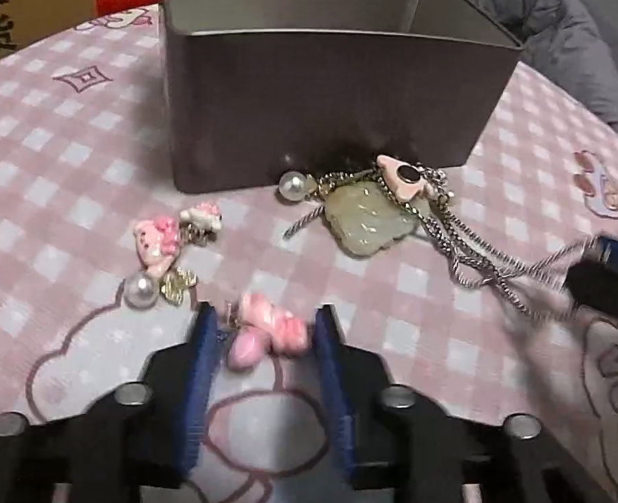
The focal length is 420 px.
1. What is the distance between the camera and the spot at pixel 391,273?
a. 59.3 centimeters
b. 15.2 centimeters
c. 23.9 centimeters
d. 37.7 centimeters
b.
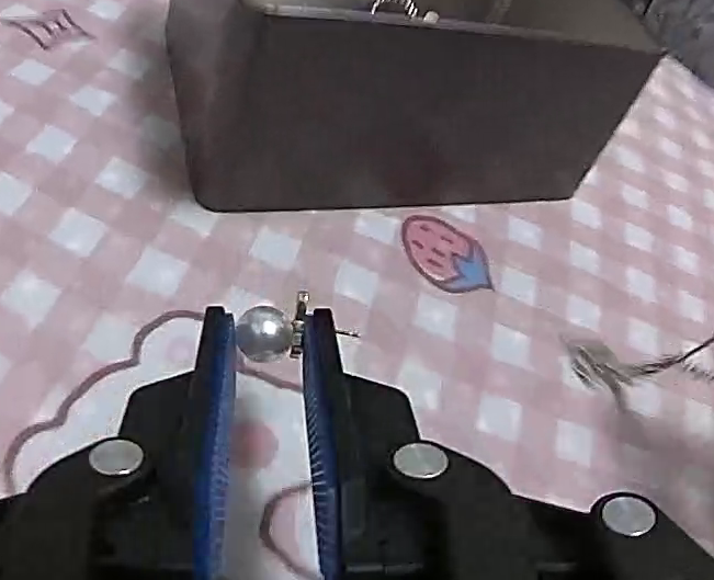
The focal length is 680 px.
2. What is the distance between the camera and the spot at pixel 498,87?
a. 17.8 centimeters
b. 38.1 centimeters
a.
